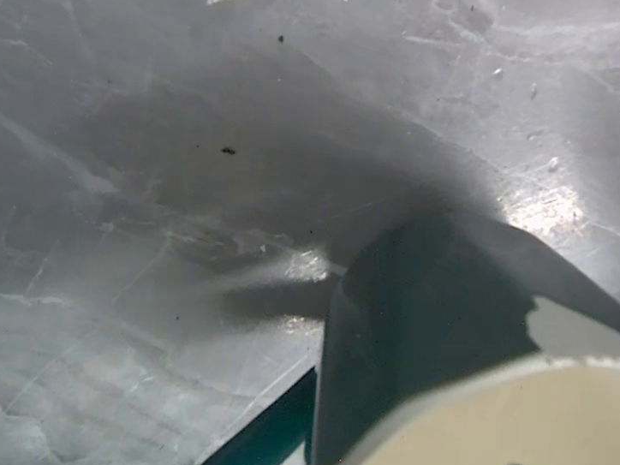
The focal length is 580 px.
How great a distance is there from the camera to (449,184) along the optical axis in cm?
18.6

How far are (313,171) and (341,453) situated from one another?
0.368ft

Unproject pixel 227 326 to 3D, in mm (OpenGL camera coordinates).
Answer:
(-28, -29, -205)

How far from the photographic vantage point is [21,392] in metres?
0.216

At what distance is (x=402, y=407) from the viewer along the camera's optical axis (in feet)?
0.272

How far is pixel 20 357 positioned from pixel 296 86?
0.130 metres

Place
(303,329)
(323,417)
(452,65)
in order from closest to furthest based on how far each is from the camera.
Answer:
(323,417)
(452,65)
(303,329)

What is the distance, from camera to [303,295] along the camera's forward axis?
20.0cm

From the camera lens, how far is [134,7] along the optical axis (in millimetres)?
176

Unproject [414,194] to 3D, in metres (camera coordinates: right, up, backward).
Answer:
(0.035, 0.012, -0.188)

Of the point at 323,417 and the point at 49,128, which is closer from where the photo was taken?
the point at 323,417

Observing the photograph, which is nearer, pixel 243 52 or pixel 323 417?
pixel 323 417

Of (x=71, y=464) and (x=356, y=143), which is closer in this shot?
(x=356, y=143)

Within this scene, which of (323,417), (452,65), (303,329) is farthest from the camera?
(303,329)

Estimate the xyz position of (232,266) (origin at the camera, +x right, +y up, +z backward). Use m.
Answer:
(-0.026, -0.010, -0.198)

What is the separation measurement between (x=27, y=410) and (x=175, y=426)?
2.05 inches

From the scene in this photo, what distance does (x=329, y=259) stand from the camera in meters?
0.196

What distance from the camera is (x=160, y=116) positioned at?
0.608ft

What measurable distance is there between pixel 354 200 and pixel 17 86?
0.112 m

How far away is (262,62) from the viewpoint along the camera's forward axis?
0.586 feet

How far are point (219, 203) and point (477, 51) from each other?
0.313 feet

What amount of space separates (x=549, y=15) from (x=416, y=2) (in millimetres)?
42

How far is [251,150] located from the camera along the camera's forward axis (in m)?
0.187
